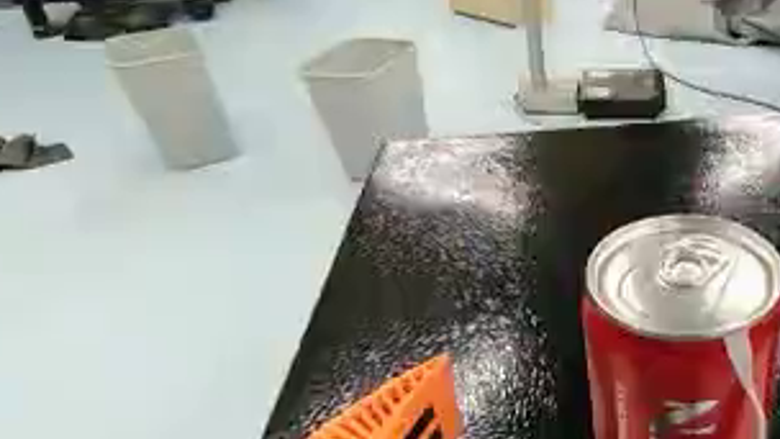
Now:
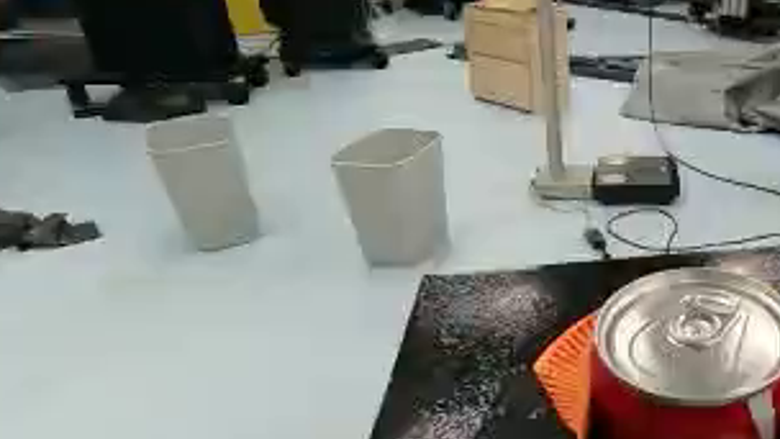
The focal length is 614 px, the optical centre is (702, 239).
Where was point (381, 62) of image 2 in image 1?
out of view
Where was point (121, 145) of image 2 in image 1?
[84, 62]
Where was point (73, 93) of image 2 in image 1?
[30, 13]
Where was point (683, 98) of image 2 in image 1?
[670, 10]
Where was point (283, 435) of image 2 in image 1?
[273, 345]
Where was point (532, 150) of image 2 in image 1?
[513, 64]
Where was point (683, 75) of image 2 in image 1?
out of view
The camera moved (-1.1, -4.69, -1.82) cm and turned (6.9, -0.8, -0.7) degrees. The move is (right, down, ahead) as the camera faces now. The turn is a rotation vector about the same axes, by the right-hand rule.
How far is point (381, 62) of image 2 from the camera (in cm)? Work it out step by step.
Match in image 1: out of view, so can't triangulate
Depth: about 450.1 cm
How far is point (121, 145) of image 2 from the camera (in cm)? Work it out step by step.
Match in image 1: (84, 62)
Lens distortion: too large to triangulate
Depth: about 287.1 cm
